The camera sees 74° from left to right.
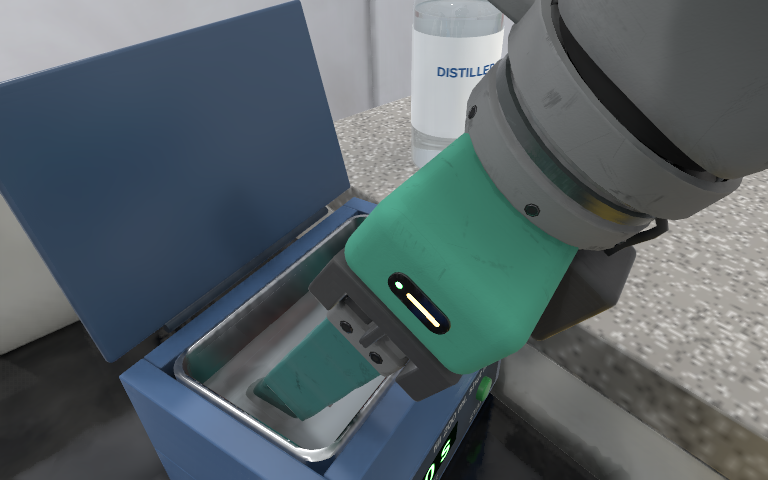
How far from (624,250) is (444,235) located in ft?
0.27

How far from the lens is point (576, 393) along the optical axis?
0.31 metres

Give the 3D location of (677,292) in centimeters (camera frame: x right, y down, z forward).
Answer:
(17.7, 3.2, 30.7)

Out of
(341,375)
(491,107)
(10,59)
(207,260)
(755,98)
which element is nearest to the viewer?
(755,98)

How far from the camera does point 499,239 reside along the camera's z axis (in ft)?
0.41

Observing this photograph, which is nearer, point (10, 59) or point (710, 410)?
point (710, 410)

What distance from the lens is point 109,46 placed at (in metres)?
1.40

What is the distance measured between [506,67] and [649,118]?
0.135 feet

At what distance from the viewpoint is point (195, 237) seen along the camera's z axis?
24.4 cm

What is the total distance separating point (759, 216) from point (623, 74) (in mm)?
348

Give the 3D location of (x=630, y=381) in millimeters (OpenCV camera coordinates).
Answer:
(134, 77, 275)

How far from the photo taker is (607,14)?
4.06 inches

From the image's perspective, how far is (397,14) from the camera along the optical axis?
180.1 cm

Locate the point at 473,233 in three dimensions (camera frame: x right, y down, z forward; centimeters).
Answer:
(2.1, -0.2, 12.2)

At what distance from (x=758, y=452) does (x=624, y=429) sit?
0.225 feet

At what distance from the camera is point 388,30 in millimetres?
1869

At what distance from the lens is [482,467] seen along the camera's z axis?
303mm

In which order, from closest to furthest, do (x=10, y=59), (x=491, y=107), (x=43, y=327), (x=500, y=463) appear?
1. (x=491, y=107)
2. (x=500, y=463)
3. (x=43, y=327)
4. (x=10, y=59)

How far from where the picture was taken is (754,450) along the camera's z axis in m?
0.23

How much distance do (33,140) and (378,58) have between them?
1914 millimetres

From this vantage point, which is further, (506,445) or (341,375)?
(506,445)

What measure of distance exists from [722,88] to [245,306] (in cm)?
21.5

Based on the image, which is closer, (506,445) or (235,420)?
(235,420)
